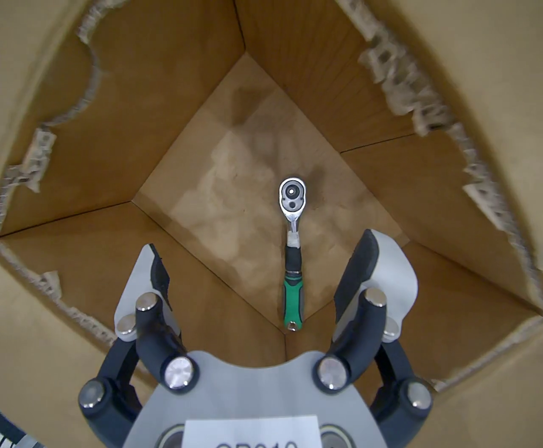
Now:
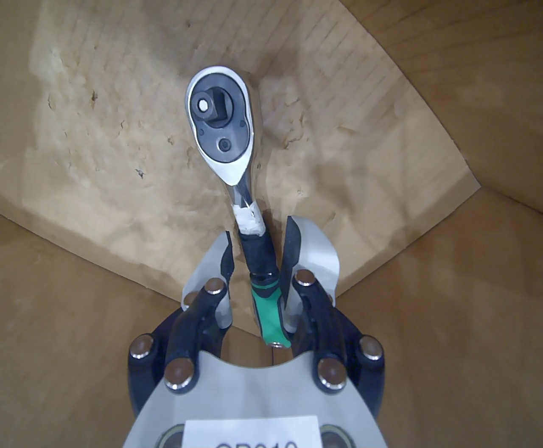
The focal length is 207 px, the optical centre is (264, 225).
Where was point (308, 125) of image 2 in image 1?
[325, 201]
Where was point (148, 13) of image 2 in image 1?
[269, 150]
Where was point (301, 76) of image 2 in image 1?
[324, 182]
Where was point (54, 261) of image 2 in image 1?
[177, 249]
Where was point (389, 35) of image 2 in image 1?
[359, 175]
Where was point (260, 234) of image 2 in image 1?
[298, 247]
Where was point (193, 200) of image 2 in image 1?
[265, 227]
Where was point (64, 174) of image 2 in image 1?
[204, 204]
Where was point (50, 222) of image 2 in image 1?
[181, 227]
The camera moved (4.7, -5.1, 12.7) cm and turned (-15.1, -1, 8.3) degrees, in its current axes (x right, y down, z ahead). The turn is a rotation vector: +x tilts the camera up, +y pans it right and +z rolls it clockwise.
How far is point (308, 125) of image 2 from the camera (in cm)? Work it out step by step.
Match in image 1: (325, 201)
Lens distortion: small
Corrected for the turn = (325, 201) rotated by (15.1, 1, -8.3) degrees = (325, 133)
Disparity in x = 325 - 308 = 17 px
Pixels from centre = 325 - 264 = 61 px
Depth = (focal length · move right - pixels from centre · move ahead) / disparity = (207 · 4.7 - 61 · 12.7) / 17 = (972.9 - 774.7) / 17 = 198.2 / 17 = 11.7 cm
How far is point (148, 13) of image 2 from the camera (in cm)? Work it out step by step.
Match in image 1: (269, 150)
Lens distortion: too large to triangulate
Depth ≈ 8.6 cm
